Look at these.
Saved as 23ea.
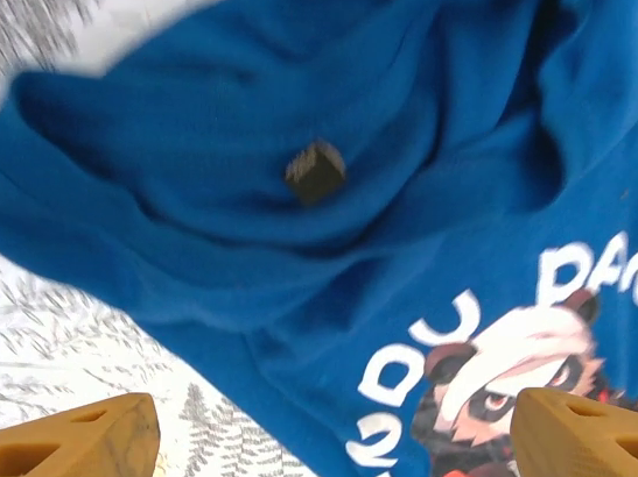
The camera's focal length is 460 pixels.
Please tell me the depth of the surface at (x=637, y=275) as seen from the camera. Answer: 21.4 centimeters
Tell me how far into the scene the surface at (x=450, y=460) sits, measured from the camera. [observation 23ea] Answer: 21.6 centimeters
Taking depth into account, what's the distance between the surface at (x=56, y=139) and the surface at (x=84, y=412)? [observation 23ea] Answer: 8.5 centimeters
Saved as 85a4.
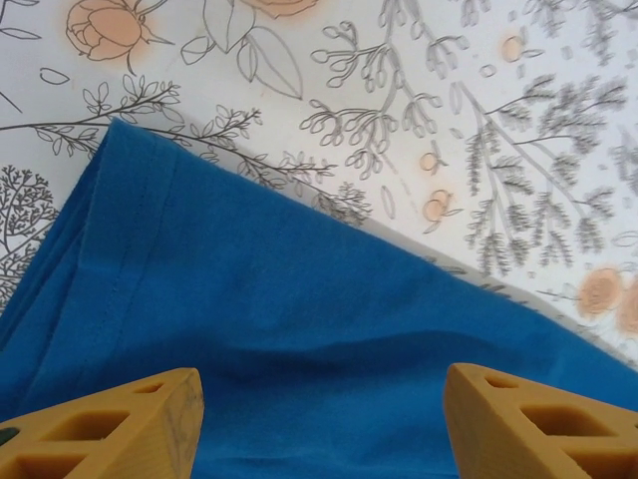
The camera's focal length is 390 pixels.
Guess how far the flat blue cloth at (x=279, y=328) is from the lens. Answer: 14.1 centimeters
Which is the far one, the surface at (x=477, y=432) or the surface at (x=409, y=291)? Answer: the surface at (x=409, y=291)
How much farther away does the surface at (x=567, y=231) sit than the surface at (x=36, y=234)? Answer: 6.9 centimeters
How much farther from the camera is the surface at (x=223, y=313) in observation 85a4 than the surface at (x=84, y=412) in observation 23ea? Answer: 5.1 centimeters
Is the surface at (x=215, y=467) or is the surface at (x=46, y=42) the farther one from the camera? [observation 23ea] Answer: the surface at (x=215, y=467)
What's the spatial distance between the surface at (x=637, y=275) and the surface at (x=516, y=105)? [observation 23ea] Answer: 12.1 centimeters
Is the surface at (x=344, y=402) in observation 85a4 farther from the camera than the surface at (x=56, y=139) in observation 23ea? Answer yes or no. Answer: yes
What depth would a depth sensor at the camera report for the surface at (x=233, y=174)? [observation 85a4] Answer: 12.1 centimeters
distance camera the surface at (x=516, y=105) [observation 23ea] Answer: 15.3 centimeters
